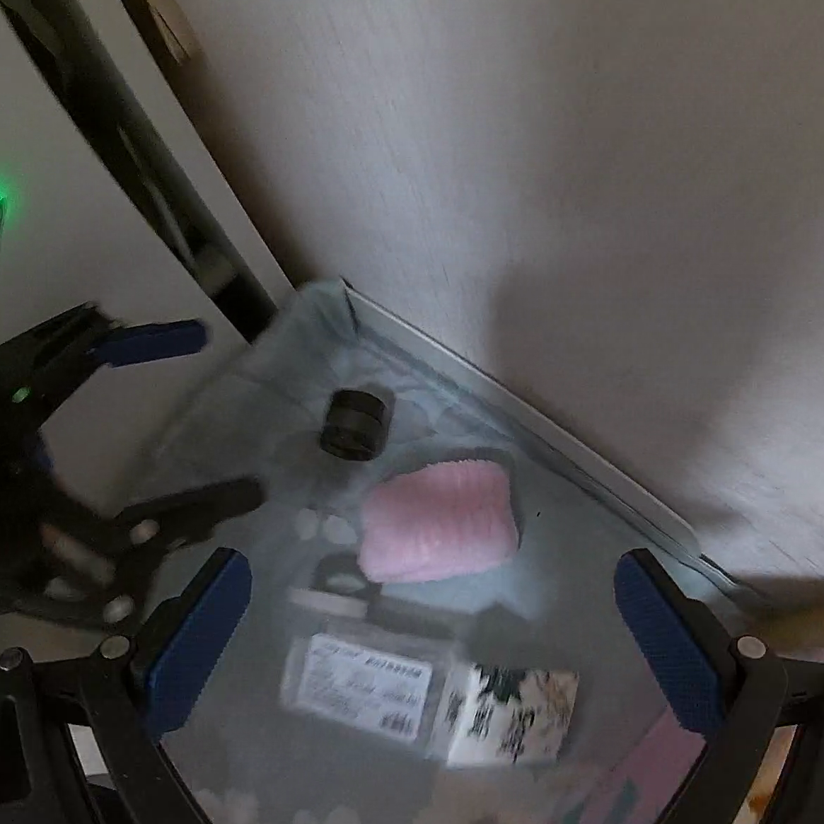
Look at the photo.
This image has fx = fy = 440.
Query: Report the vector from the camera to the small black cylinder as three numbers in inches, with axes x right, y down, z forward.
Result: (-1.5, 0.0, 8.4)
